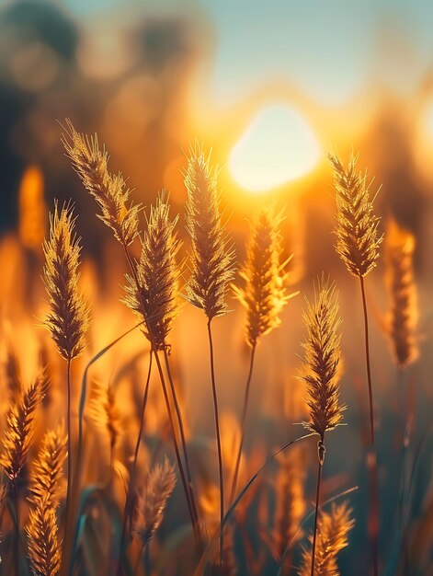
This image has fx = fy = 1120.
camera-to-wheat stalk at (206, 267) distance:
57.2 cm
